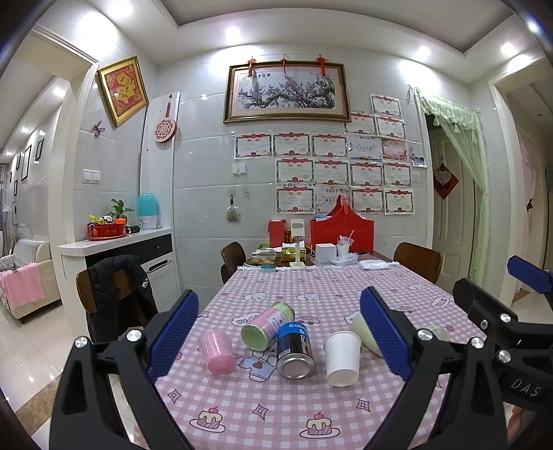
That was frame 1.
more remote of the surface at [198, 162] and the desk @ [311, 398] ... The surface at [198, 162]
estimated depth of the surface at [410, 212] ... 148 cm
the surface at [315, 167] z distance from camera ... 149 cm
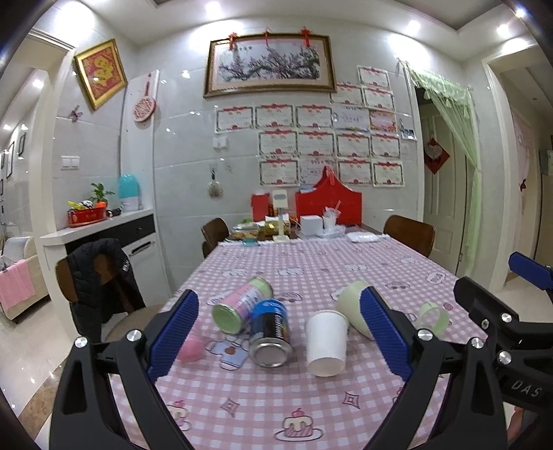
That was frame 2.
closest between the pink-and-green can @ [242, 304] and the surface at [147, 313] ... The pink-and-green can @ [242, 304]
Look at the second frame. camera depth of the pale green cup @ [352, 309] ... 35 cm
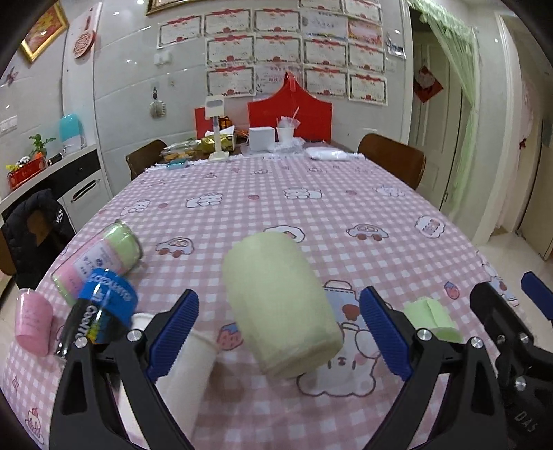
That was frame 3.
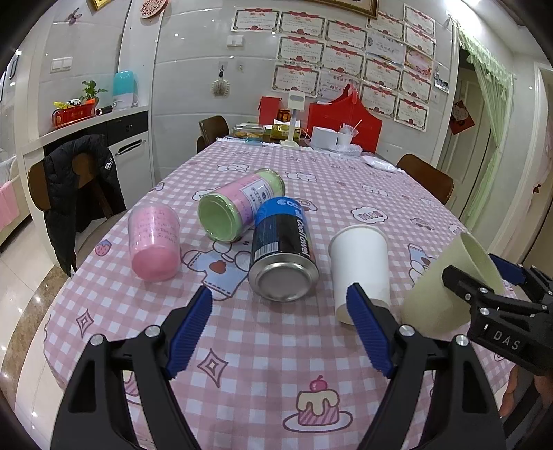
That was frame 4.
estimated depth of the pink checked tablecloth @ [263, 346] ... 17 cm
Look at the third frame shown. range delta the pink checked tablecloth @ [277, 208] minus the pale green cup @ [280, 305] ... 26 cm
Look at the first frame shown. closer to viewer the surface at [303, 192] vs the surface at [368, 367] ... The surface at [368, 367]
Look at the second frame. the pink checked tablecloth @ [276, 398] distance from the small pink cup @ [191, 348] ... 15 cm
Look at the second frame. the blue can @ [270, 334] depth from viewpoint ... 28 cm
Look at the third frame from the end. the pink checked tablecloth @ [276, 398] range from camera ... 22 cm
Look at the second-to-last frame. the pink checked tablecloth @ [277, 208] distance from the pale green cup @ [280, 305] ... 27 cm
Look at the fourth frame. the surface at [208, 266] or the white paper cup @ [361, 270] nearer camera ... The white paper cup @ [361, 270]
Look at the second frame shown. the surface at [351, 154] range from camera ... 140 cm
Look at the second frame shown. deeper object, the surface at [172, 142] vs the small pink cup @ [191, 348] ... The surface at [172, 142]
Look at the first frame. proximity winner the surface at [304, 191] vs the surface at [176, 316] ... The surface at [176, 316]
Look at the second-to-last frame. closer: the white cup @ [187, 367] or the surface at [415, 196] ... The white cup @ [187, 367]
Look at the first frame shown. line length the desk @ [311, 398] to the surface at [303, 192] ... 137 cm
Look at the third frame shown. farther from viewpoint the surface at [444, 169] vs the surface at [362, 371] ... The surface at [444, 169]
